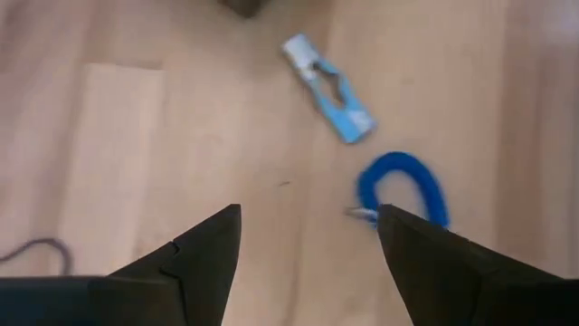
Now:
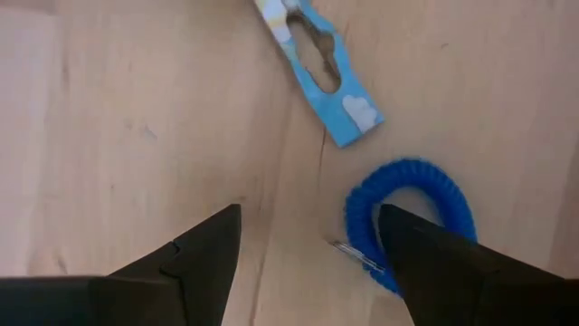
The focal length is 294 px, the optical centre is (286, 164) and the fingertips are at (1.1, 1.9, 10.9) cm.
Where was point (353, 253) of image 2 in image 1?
[362, 214]
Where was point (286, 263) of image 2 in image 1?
[316, 229]
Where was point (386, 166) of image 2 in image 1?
[381, 157]
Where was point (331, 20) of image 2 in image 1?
[336, 66]
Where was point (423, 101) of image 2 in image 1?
[401, 113]
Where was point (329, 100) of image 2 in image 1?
[340, 114]
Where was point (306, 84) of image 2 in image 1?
[324, 105]
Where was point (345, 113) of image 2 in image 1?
[350, 122]
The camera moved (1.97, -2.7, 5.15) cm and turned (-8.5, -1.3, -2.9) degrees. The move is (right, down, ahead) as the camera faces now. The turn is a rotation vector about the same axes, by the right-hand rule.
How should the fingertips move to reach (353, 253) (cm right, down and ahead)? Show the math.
Same point in image 1: (362, 214)
Lens distortion: small
With the camera's turn undone = (362, 214) rotated by (8.5, 1.3, 2.9) degrees = (366, 174)
Disparity in y = 174 - 253 = -79 px
Pixels from centre = 174 - 164 = 10 px
Depth = (focal length * move down - pixels from centre * move ahead) / disparity = (294 * (-2.7) - 10 * 5.15) / (-79) = (-793.8 - 51.5) / (-79) = -845.3 / (-79) = 10.7 cm
Right of the camera = (x - centre x) * depth / focal length = (353 - 286) * 10.7 / 294 = 2.4 cm
Down from the camera = (y - centre y) * depth / focal length = (253 - 164) * 10.7 / 294 = 3.2 cm
Offset = (right, down, depth) - fingertips = (2.4, 3.2, 10.7) - (1.1, 1.9, 10.9) = (1.3, 1.3, -0.2) cm
Between the fingers? maybe
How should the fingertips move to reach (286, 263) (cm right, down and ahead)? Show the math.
Same point in image 1: (316, 229)
Lens distortion: small
With the camera's turn undone = (316, 229) rotated by (8.5, 1.3, 2.9) degrees = (320, 186)
Disparity in y = 186 - 263 = -77 px
Pixels from centre = 186 - 164 = 22 px
Depth = (focal length * move down - pixels from centre * move ahead) / disparity = (294 * (-2.7) - 22 * 5.15) / (-77) = (-793.8 - 113.3) / (-77) = -907.1 / (-77) = 11.8 cm
Right of the camera = (x - centre x) * depth / focal length = (286 - 286) * 11.8 / 294 = 0.0 cm
Down from the camera = (y - centre y) * depth / focal length = (263 - 164) * 11.8 / 294 = 4.0 cm
Offset = (right, down, depth) - fingertips = (0.0, 4.0, 11.8) - (1.1, 1.9, 10.9) = (-1.1, 2.1, 0.9) cm
Between the fingers? no
